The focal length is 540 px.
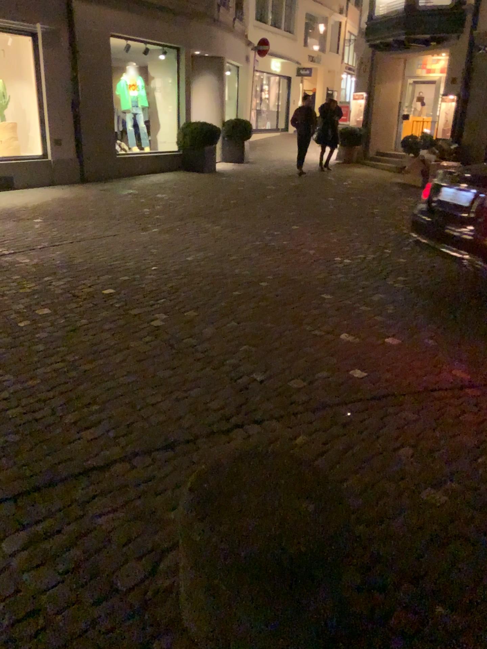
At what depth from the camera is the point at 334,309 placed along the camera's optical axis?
13.9ft

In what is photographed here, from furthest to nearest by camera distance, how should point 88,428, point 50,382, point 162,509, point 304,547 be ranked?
1. point 50,382
2. point 88,428
3. point 162,509
4. point 304,547

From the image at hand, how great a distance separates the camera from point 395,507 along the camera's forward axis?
2090mm

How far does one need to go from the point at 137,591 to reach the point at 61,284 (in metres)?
3.28

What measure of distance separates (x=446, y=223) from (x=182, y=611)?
3.87 m

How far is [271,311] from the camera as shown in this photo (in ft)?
13.6

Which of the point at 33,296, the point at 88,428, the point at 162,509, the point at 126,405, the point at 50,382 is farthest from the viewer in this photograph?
the point at 33,296

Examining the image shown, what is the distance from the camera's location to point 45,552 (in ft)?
6.02

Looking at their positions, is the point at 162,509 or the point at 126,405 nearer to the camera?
the point at 162,509

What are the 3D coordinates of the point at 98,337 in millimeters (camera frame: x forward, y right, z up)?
(3568, -958, -132)

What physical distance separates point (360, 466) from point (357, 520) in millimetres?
387

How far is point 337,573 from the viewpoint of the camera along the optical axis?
152 centimetres

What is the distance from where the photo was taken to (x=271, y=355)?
11.3ft

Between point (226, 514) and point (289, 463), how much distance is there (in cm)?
31

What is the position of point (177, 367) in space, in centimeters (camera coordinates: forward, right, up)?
(321, -39, -30)

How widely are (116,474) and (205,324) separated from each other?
1719mm

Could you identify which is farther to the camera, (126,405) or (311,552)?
(126,405)

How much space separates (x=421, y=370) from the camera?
3305 mm

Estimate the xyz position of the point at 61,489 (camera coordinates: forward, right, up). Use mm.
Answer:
(2156, -732, -693)

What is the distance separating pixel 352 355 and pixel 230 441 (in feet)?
4.13

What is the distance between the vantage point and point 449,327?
13.0 ft

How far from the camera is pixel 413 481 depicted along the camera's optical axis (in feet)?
7.40
